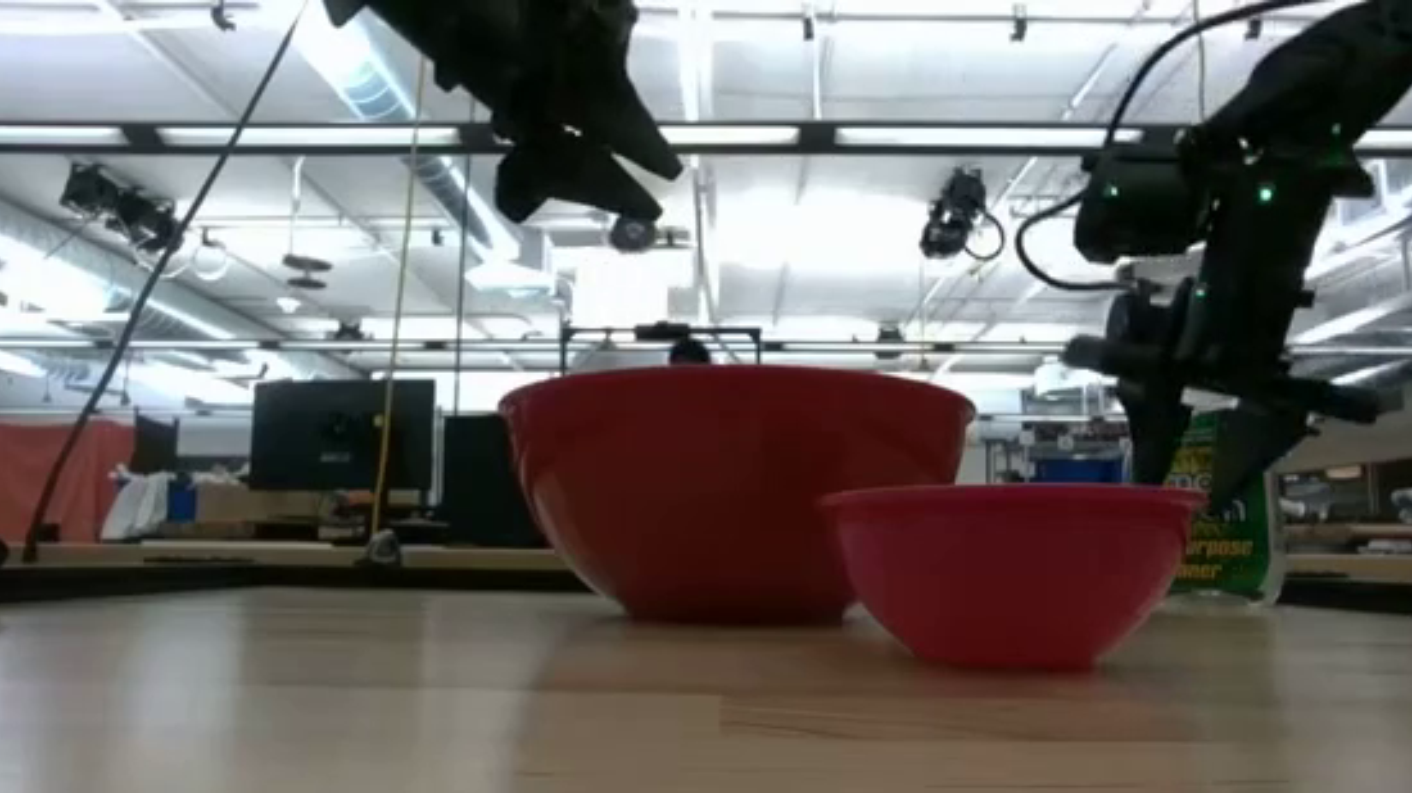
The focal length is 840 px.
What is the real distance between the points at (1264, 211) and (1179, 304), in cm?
7.1
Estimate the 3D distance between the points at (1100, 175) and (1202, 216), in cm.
6.7
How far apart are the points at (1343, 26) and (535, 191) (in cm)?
46.2
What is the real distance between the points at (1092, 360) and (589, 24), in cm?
33.6
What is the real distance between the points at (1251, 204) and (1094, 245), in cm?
9.3
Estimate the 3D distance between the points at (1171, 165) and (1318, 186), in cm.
8.0
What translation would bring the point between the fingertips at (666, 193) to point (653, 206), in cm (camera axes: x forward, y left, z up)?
1.9, 0.9, -0.2
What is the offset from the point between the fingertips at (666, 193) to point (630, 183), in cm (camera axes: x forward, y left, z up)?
2.0, 2.3, 1.3
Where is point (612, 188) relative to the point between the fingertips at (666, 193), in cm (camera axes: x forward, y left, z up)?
1.6, 3.3, 0.8
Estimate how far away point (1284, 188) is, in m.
0.471
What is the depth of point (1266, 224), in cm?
47.6
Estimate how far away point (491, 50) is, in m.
0.451
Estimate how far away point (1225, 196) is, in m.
0.496
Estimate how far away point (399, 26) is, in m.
0.465
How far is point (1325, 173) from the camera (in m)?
0.466
